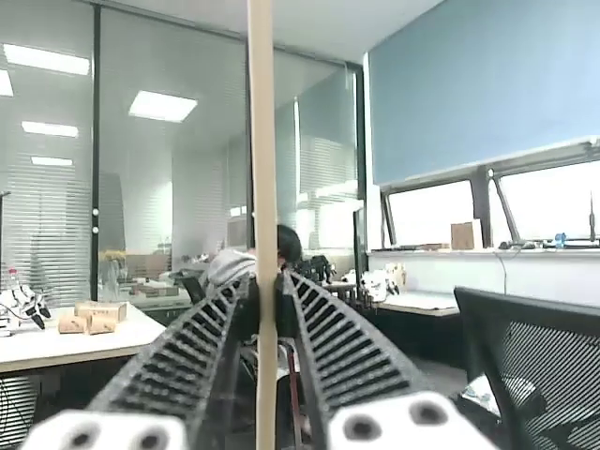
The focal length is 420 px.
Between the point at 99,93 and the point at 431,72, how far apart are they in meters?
1.633

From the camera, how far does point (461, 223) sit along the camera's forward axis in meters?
2.272

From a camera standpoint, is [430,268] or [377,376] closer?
[377,376]

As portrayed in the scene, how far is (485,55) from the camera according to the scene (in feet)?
6.228

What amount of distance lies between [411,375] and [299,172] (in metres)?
2.562

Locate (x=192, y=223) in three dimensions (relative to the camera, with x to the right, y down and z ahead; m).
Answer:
(-0.526, 0.019, 2.191)

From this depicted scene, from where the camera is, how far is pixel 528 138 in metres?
1.731

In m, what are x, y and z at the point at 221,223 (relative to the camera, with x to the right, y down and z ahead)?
(-0.390, 0.020, 2.268)

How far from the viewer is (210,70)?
2312mm

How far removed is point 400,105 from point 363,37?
482 millimetres

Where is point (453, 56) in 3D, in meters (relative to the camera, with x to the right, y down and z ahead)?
(0.760, -0.782, 2.051)

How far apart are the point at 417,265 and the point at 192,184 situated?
54.03 inches

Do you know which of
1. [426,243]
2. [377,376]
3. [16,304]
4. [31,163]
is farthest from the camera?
[426,243]

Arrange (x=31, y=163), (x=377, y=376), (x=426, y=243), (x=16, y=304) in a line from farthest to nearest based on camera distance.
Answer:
(x=426, y=243)
(x=31, y=163)
(x=16, y=304)
(x=377, y=376)

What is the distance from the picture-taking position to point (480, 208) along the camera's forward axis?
2.183 m

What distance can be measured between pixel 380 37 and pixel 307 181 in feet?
3.066

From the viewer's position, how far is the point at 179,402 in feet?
0.273

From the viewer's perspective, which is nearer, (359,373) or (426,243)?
(359,373)

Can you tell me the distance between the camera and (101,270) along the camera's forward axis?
1965mm

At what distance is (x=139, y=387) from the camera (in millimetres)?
85

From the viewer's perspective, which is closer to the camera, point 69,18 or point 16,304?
point 16,304

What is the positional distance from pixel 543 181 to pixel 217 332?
2.147 metres

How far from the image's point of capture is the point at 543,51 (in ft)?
5.473
